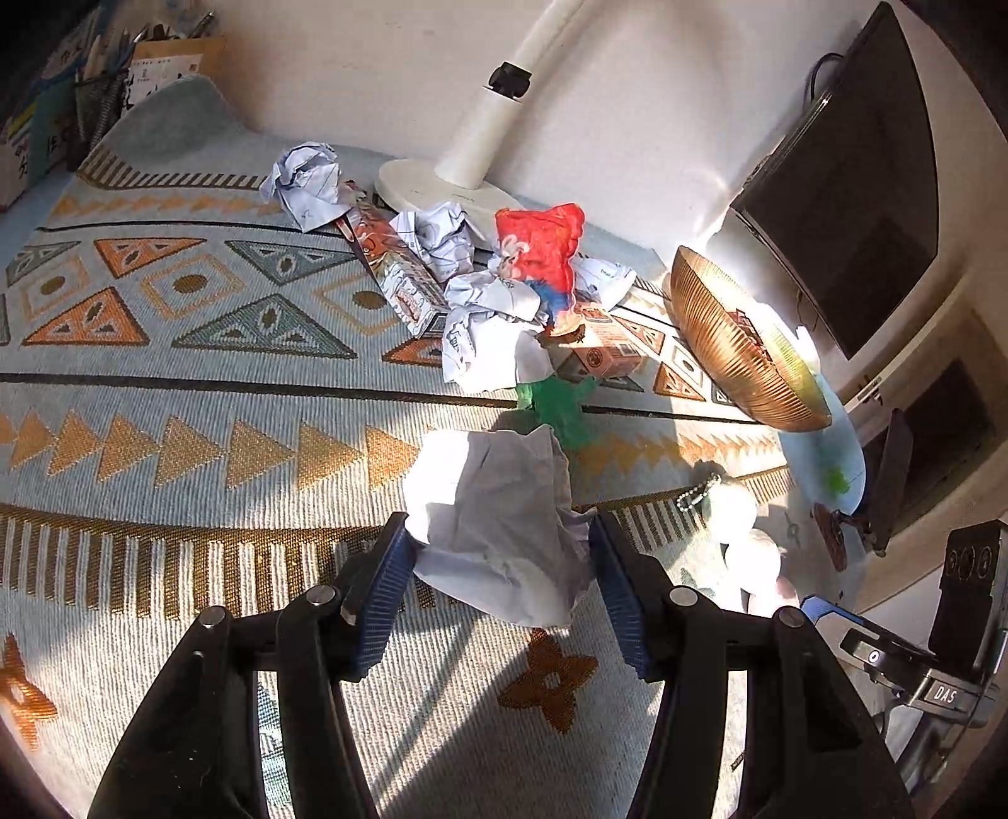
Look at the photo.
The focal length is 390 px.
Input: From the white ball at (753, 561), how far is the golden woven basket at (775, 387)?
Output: Looks like 6.5in.
